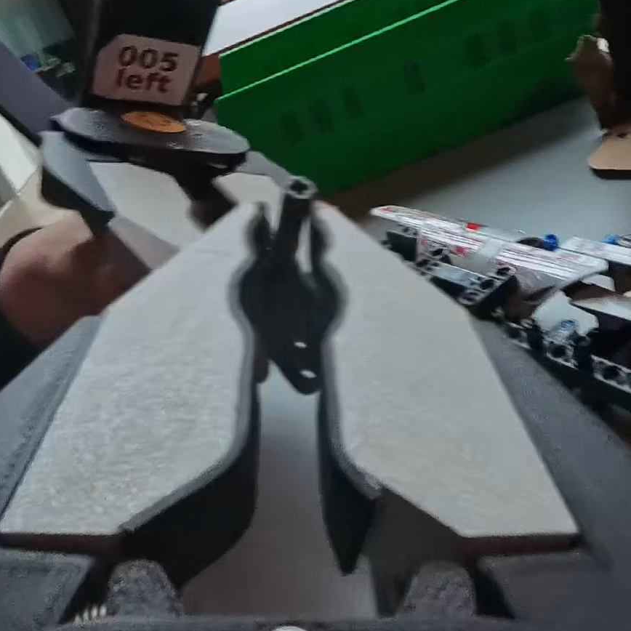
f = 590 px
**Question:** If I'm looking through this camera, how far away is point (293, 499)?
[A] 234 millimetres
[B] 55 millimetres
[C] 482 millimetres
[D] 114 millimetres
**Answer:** A

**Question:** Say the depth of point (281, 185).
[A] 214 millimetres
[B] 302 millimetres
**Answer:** A

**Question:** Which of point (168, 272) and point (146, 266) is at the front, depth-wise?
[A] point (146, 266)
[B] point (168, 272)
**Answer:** B

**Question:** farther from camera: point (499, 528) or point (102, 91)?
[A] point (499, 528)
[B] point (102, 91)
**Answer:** B

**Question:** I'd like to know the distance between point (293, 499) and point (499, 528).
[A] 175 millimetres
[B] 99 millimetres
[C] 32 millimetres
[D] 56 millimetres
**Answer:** A

